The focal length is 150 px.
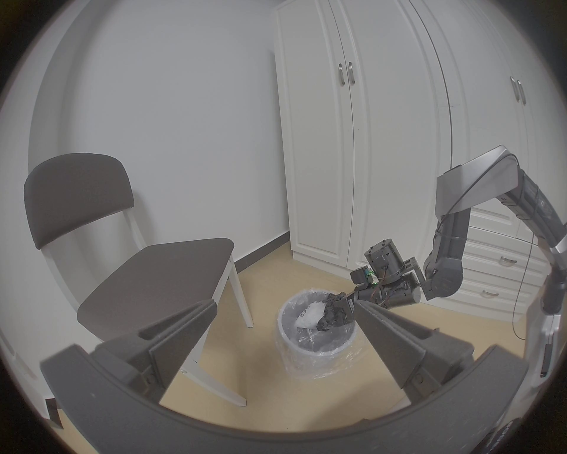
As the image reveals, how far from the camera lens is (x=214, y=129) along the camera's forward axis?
688 millimetres

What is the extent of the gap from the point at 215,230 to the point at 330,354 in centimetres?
78.6

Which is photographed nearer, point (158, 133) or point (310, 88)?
point (158, 133)

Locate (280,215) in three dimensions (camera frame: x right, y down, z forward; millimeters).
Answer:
(-22, -102, 1248)

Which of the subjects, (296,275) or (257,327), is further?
(296,275)

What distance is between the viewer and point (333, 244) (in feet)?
2.735

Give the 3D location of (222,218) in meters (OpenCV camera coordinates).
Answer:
(-0.353, -0.053, 0.851)

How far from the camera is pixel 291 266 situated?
1.035 meters

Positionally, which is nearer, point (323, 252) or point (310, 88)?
point (310, 88)

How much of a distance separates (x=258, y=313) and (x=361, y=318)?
2.379 ft

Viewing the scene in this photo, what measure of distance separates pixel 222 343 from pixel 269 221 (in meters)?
0.842

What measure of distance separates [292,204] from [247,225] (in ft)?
1.082

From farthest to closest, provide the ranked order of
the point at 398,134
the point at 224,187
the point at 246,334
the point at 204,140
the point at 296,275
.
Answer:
1. the point at 296,275
2. the point at 224,187
3. the point at 204,140
4. the point at 246,334
5. the point at 398,134

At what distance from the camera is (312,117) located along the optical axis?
2.121 ft

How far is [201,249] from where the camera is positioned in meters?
0.408

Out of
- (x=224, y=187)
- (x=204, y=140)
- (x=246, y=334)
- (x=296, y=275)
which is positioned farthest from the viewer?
(x=296, y=275)

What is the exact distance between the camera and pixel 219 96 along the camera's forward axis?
25.30 inches

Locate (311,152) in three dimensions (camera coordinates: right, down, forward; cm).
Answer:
(14.4, -38.2, 72.2)

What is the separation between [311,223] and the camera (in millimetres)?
882

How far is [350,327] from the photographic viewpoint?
356 mm

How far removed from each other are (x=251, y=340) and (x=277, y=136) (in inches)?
49.32

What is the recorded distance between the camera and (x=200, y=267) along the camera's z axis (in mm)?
327

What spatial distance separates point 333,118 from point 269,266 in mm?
954
